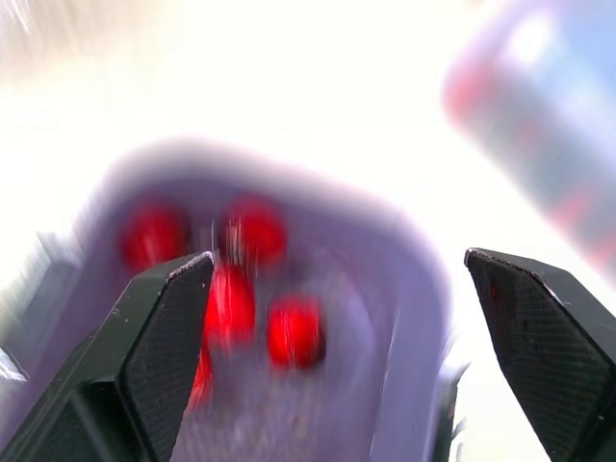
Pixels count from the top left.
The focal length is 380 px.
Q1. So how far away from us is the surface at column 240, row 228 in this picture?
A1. The depth is 6.7 inches.

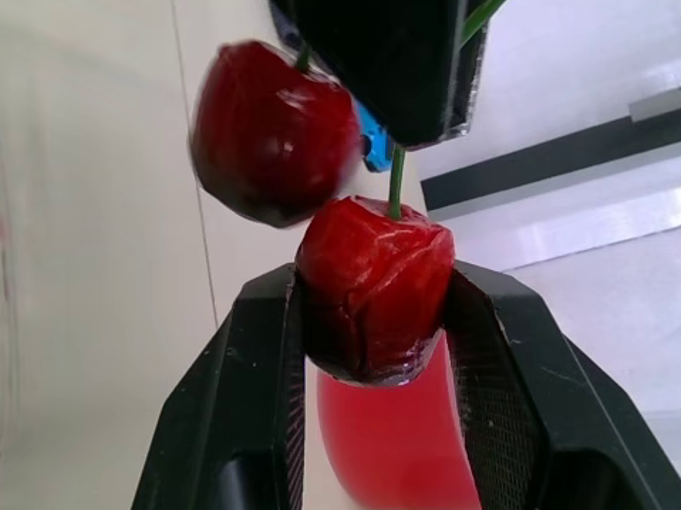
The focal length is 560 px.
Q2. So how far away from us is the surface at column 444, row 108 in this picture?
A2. The depth is 3.0 inches.

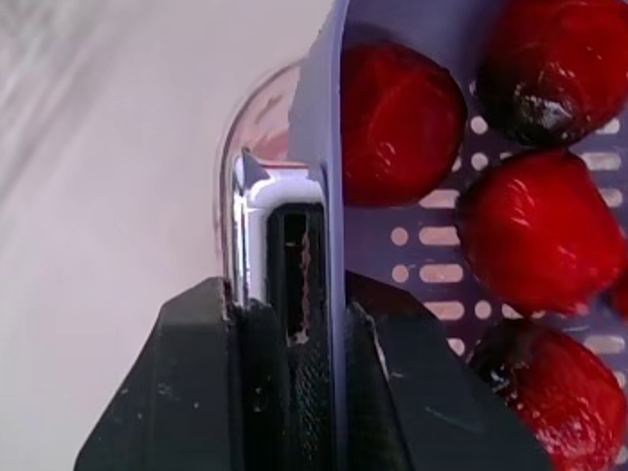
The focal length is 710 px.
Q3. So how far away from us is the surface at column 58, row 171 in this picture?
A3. The depth is 10.0 inches.

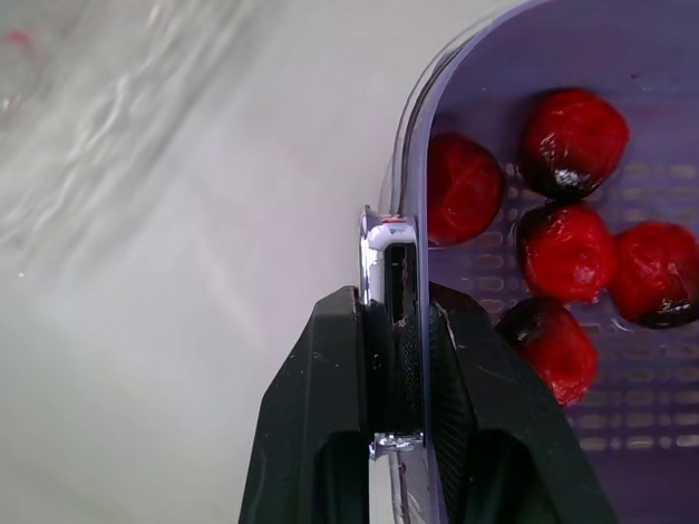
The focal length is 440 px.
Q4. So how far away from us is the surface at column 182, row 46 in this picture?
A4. The depth is 6.6 inches.

